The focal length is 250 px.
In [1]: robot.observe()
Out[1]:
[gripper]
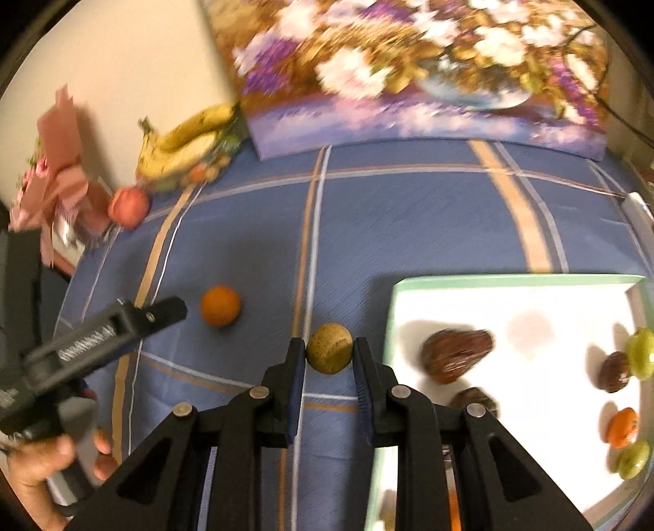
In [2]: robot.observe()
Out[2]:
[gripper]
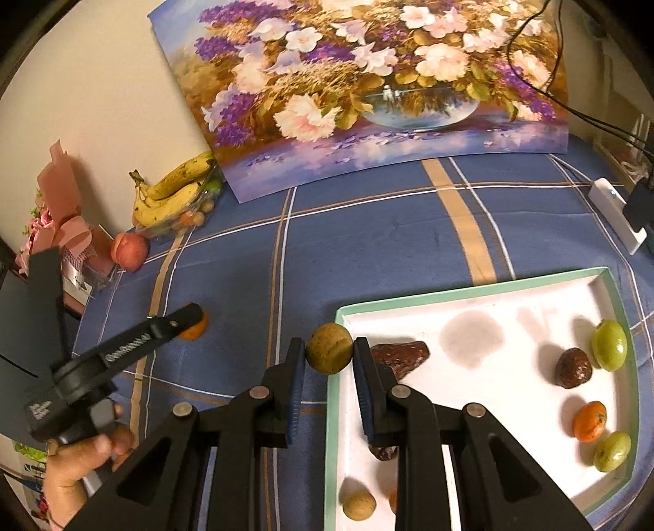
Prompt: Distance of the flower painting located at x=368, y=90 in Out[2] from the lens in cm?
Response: about 24.8 centimeters

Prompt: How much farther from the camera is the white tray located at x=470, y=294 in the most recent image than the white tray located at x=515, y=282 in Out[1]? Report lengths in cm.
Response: 4.0 centimeters

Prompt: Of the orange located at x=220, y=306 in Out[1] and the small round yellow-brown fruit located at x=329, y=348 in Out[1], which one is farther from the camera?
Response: the orange

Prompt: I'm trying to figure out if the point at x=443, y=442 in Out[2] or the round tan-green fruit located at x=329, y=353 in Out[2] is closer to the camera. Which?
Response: the point at x=443, y=442 in Out[2]

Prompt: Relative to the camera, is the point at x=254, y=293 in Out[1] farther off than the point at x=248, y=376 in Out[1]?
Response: yes

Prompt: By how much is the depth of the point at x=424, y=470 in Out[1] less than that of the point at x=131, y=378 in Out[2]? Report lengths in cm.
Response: 22.9 centimeters

